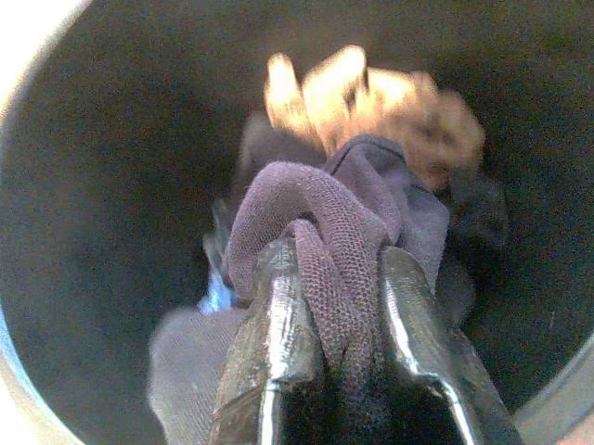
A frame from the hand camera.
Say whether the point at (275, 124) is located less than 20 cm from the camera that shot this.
No.

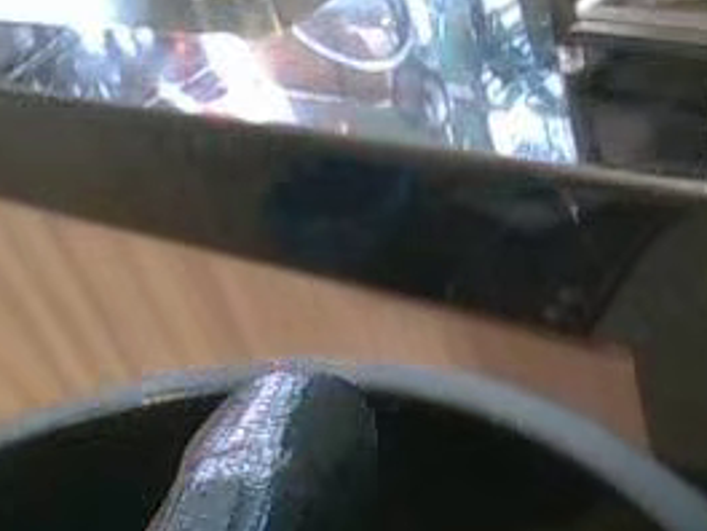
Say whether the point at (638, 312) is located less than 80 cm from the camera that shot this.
Yes.

